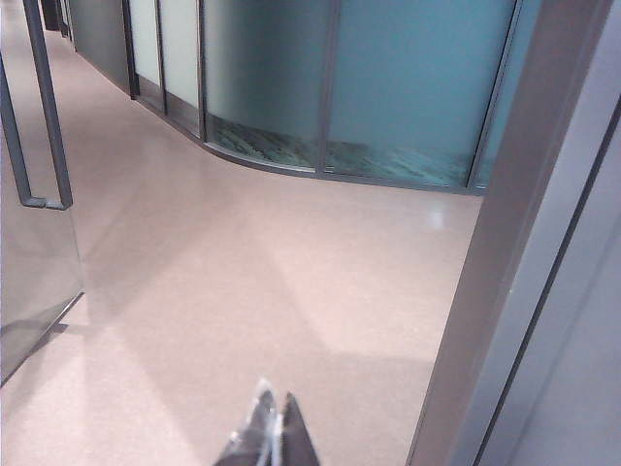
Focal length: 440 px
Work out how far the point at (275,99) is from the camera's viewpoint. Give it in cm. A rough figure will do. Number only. 271
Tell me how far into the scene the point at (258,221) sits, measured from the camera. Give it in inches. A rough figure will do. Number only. 84
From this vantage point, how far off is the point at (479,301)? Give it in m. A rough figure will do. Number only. 0.35
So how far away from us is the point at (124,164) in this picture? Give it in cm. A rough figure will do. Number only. 262
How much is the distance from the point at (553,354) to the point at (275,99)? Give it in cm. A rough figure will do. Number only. 259
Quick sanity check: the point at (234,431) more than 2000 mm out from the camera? no
